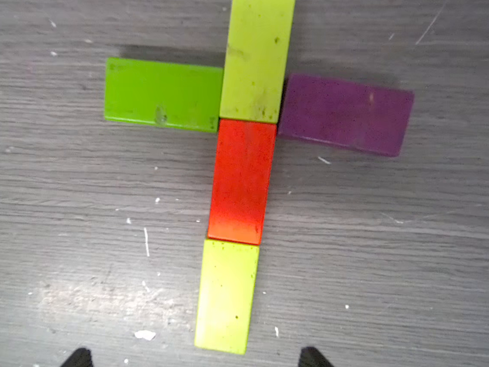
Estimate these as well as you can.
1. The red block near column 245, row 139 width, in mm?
28 mm.
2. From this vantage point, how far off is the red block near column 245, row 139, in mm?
144 mm.
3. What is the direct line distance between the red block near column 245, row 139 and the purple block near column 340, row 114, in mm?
46 mm.
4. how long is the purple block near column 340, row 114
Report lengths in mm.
58 mm.
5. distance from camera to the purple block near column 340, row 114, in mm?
139 mm.
